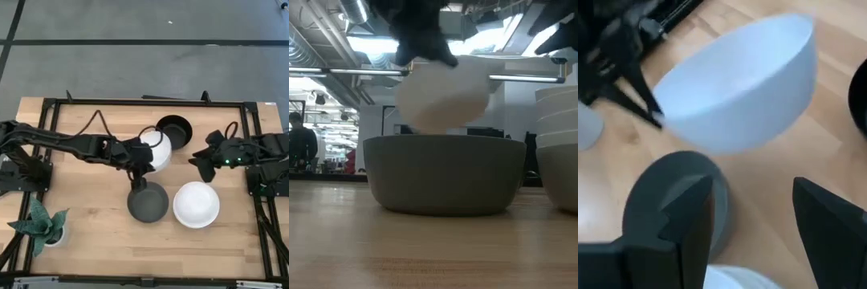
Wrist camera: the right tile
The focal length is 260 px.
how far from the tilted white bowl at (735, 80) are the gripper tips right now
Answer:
20.1 centimeters
